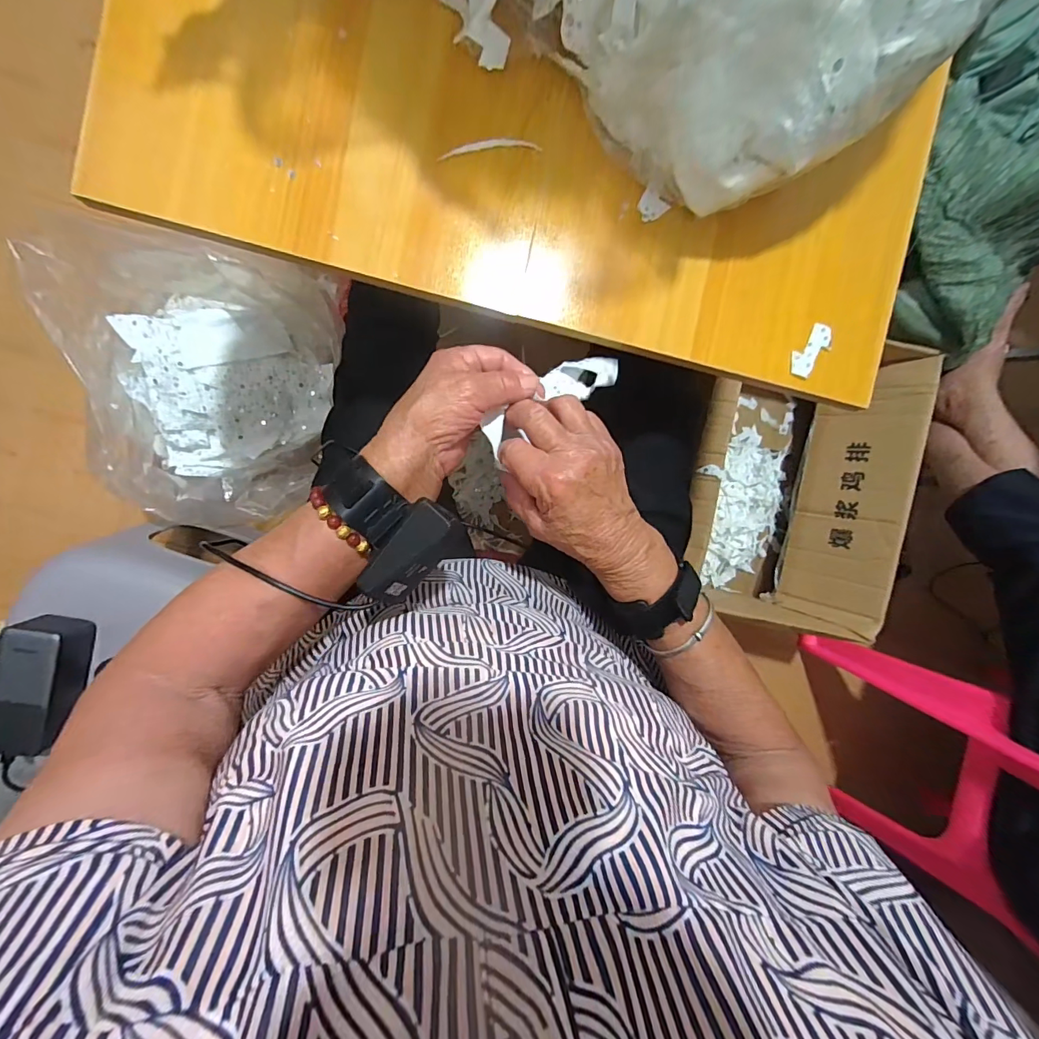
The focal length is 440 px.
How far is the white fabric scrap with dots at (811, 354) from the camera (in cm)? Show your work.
Edges: (828, 325), (792, 375)
Actual span ≈ 5.0 cm
Span in the image = √((828 − 792)² + (375 − 325)²) = 62 px
Distance from the camera = focal length × actual span ÷ span in the image = 440 × 5.0 ÷ 62 = 35.5 cm
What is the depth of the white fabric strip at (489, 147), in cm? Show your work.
Edges: (439, 157), (540, 147)
Actual span ≈ 7.4 cm
Span in the image = √((540 − 439)² + (157 − 147)²) = 101 px
Distance from the camera = focal length × actual span ÷ span in the image = 440 × 7.4 ÷ 101 = 32.2 cm
